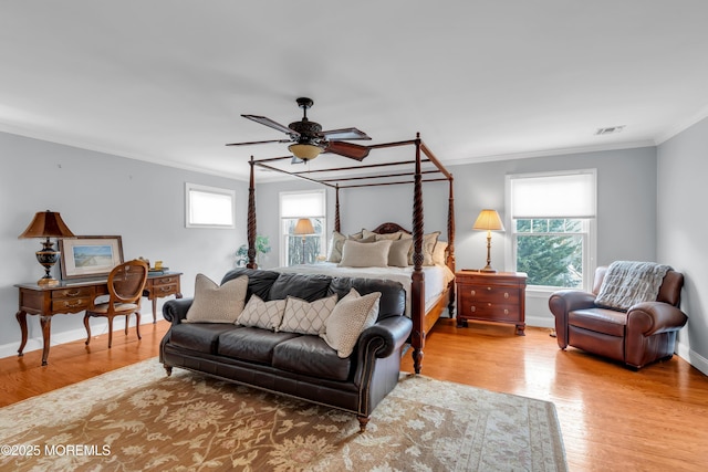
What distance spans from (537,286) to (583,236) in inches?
36.9

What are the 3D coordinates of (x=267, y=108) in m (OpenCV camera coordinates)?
(-0.82, -1.19, 3.14)

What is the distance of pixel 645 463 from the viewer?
195 cm

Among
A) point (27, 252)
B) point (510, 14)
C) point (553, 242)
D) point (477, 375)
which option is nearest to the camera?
point (510, 14)

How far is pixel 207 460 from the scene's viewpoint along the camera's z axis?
1.96 meters

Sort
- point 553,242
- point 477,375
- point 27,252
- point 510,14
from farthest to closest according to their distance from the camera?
1. point 553,242
2. point 27,252
3. point 477,375
4. point 510,14

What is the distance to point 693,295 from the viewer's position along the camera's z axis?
3.45 m

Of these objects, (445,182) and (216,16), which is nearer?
(216,16)

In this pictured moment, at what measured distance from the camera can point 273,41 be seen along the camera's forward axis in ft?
6.78

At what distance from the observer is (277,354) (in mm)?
2496

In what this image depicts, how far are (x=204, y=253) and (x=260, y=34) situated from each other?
185 inches

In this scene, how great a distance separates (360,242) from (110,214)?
346 cm

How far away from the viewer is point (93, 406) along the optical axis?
2.58 meters

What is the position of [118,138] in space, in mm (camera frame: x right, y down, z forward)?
(-2895, -1199, 4125)

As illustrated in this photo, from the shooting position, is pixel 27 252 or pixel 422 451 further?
pixel 27 252

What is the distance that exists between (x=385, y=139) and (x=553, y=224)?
2748 mm

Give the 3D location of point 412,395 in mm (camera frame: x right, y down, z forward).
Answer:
(478, 1311, 2758)

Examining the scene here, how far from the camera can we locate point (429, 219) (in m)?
5.50

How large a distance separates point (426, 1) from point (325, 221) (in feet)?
15.6

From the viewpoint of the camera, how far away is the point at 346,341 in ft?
7.70

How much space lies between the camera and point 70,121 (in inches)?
137

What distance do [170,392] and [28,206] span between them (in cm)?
295
